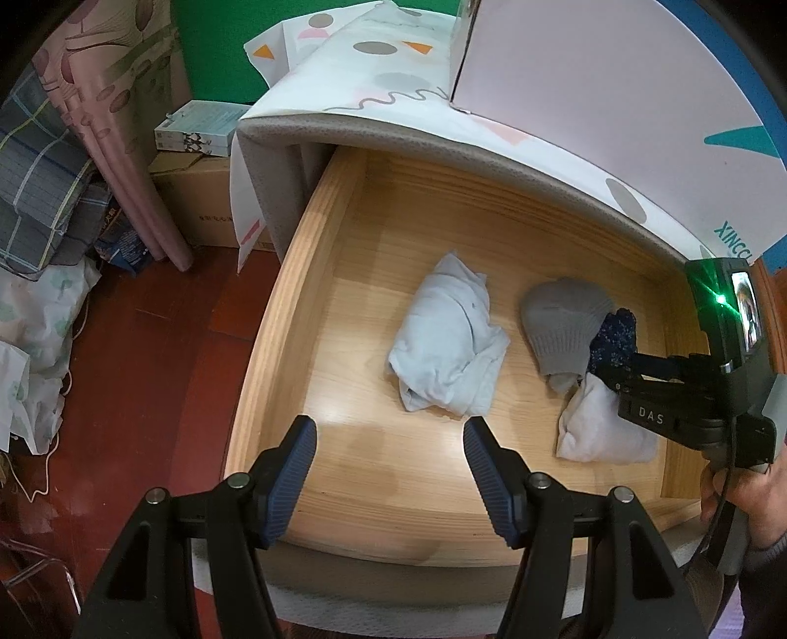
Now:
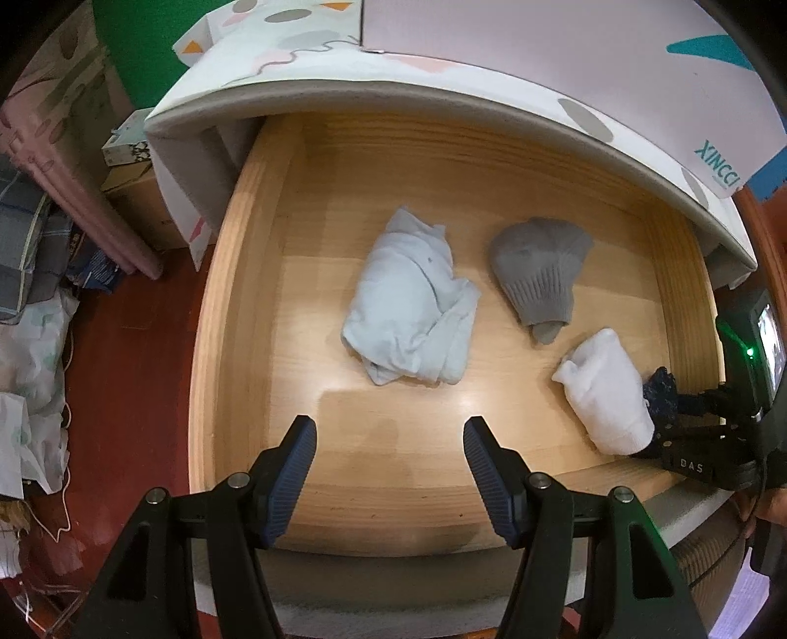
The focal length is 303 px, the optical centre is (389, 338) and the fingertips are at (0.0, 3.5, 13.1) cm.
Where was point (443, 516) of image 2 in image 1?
[452, 534]
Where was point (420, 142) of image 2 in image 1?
[469, 190]
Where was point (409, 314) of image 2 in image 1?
[450, 351]
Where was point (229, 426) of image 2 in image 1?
[271, 428]
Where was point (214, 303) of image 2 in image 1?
[280, 311]
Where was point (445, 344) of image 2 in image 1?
[476, 382]
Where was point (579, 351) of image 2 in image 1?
[587, 399]
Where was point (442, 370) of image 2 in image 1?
[470, 405]
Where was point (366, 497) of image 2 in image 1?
[381, 510]
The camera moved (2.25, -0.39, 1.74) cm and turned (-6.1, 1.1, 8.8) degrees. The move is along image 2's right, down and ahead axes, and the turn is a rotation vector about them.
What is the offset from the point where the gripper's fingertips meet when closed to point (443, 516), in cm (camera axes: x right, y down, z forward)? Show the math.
In image 1: (452, 534)
Lens distortion: too large to triangulate
Depth ~ 13.0 cm
Right of the camera ~ 2.7 cm
Down from the camera ~ 8.9 cm
Offset = (right, down, depth) - fingertips = (2.7, 8.9, 13.0) - (0.0, 3.5, 13.1) = (2.7, 5.4, -0.1) cm
If I closed now, would that point be between the fingertips? no
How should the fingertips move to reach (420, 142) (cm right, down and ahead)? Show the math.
In image 1: (469, 190)
Lens distortion: too large to triangulate
Depth ~ 23.2 cm
Right of the camera ~ 2.8 cm
Down from the camera ~ -17.7 cm
Offset = (right, down, depth) - fingertips = (2.8, -17.7, 23.2) - (0.0, 3.5, 13.1) = (2.8, -21.2, 10.1) cm
If I closed now, would that point be between the fingertips? no
